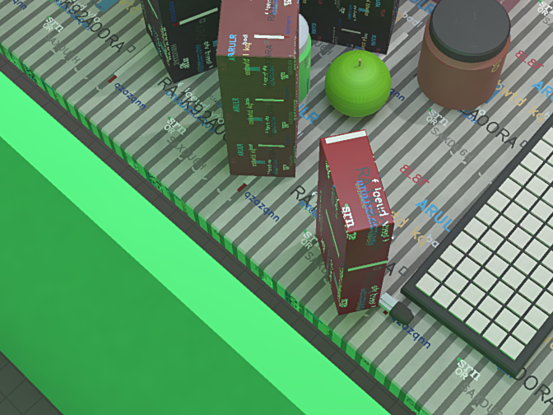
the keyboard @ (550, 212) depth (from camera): 96 centimetres
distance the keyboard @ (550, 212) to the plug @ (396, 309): 18 centimetres
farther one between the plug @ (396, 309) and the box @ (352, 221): the plug
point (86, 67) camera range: 107 centimetres
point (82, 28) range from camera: 109 centimetres
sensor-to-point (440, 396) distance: 90 centimetres
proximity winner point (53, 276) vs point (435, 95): point (53, 276)
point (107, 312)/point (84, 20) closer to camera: point (107, 312)
